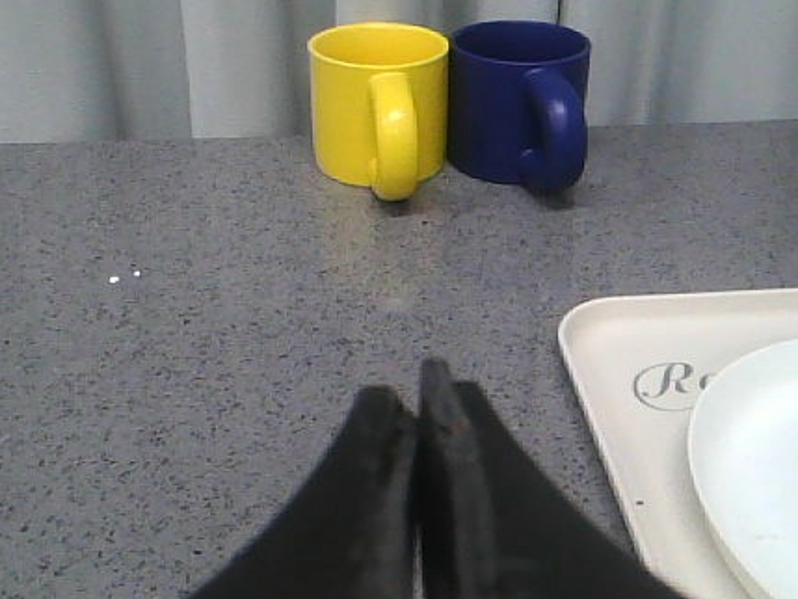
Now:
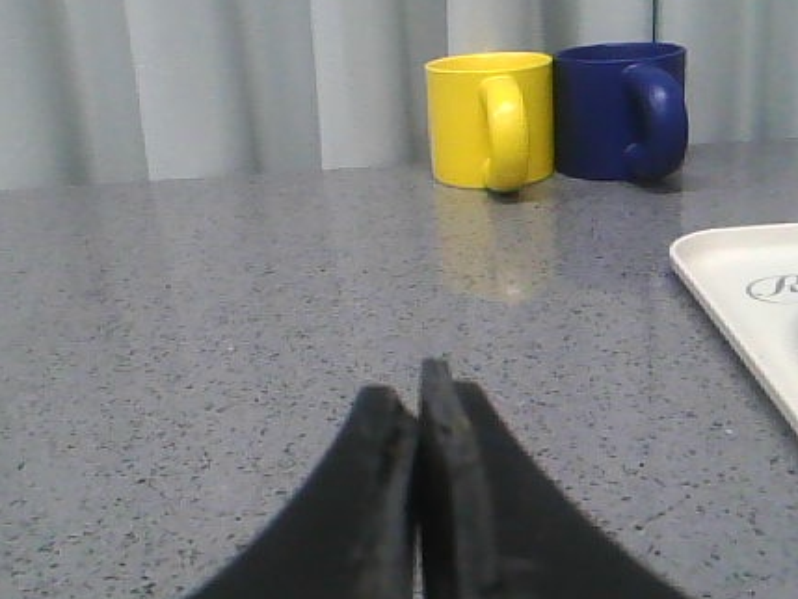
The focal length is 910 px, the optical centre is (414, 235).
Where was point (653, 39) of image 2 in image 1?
[557, 20]
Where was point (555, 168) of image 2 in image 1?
[446, 159]
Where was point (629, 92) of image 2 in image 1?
[528, 98]
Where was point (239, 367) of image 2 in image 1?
[83, 495]
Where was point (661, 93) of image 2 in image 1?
[561, 109]
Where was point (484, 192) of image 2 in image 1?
[369, 193]
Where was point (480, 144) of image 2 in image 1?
[367, 142]
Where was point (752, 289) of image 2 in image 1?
[638, 384]
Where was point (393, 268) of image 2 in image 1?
[265, 323]
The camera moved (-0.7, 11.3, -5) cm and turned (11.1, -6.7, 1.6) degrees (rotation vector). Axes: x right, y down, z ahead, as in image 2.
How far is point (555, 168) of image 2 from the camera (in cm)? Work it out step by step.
Match in image 1: (446, 159)
Lens distortion: small
Without the rotation = (446, 159) rotated by (-11.1, 6.7, -1.6) degrees = (554, 334)
Disparity in y = 334 - 168 = 166 px
Pixels from centre = 334 - 235 = 99 px
Depth = (focal length × move down - pixels from centre × move ahead) / disparity = (910 × 11.3 - 99 × (-5)) / 166 = (10283 - (-495)) / 166 = 10778 / 166 = 64.9 cm
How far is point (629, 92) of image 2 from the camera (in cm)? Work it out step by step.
Match in image 1: (528, 98)
Lens distortion: small
Without the rotation = (528, 98) rotated by (-11.1, 6.7, -1.6) degrees = (635, 270)
Disparity in y = 270 - 92 = 178 px
Pixels from centre = 270 - 235 = 35 px
Depth = (focal length × move down - pixels from centre × move ahead) / disparity = (910 × 11.3 - 35 × (-5)) / 178 = (10283 - (-175)) / 178 = 10458 / 178 = 58.8 cm
